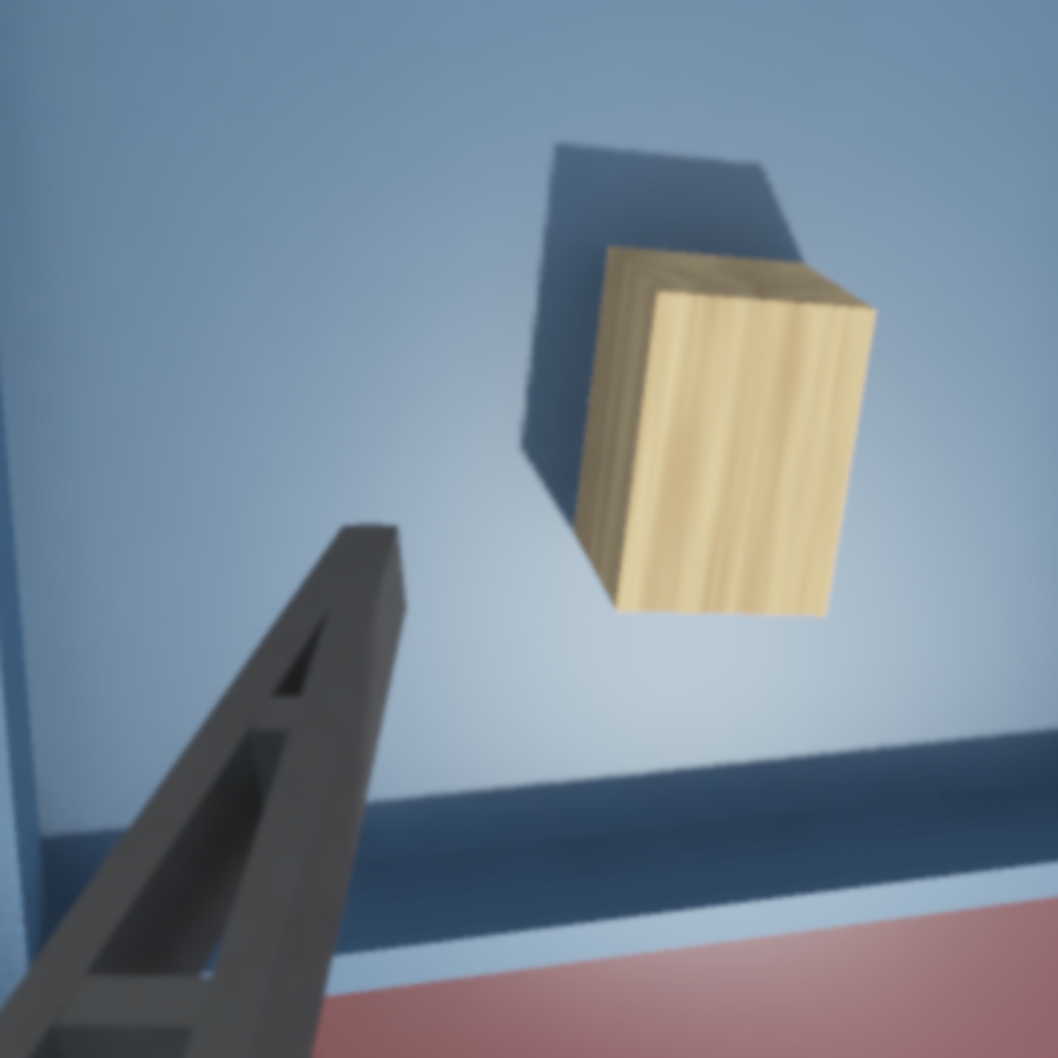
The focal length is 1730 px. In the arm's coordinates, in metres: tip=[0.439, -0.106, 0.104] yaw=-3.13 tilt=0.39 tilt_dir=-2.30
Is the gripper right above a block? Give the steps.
Block: pixel (721, 434)
Spot straight below the gripper: (561, 273)
Offset right in the picture ≈ 0.015 m
Offset up in the picture ≈ -0.015 m
Picture right, in the arm's axes = (cos(yaw), sin(yaw)) = (cos(-3.13), sin(-3.13)) = (-1.000, -0.012)
Picture up, in the arm's axes = (-sin(yaw), cos(yaw)) = (0.012, -1.000)
Move = offset right × picture right + offset up × picture up = 0.015 × (-1.000, -0.012) + (-0.015) × (0.012, -1.000) = (-0.015, 0.015) m
Goal = tip + move = (0.439, -0.106) + (-0.015, 0.015) = (0.424, -0.091) m
Length of the move = √((-0.015)² + 0.015²) = 0.021 m
Lined up (within 0.02 m)? 0.021 ≥ 0.02, so no
